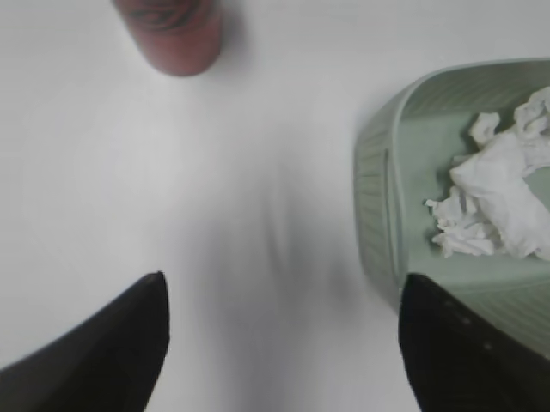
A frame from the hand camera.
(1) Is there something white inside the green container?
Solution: Yes, there is.
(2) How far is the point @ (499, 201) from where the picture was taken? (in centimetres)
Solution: 28.8
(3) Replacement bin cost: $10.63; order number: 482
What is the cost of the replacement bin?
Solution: $10.63
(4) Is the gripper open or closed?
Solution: The gripper is open.
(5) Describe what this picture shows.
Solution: A wrist camera looks down past two dark gripper fingers at a white surface with a pale green container holding crumpled white material on the right and part of a reddish object at the top.
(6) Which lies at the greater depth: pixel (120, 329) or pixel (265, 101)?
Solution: pixel (265, 101)
